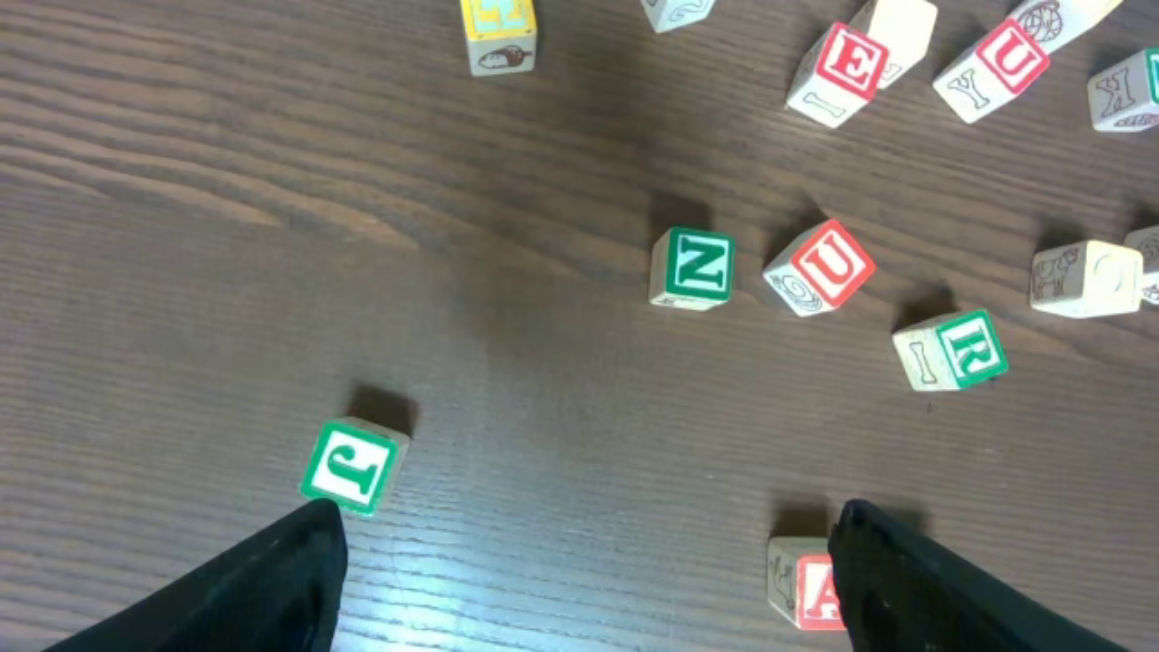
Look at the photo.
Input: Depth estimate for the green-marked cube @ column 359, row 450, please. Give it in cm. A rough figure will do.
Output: Around 23 cm.
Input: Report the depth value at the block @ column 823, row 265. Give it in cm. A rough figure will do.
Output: Around 26 cm.
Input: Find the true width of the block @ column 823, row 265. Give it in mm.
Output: Around 39 mm.
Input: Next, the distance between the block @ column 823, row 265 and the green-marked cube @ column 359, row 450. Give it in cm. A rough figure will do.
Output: Around 21 cm.
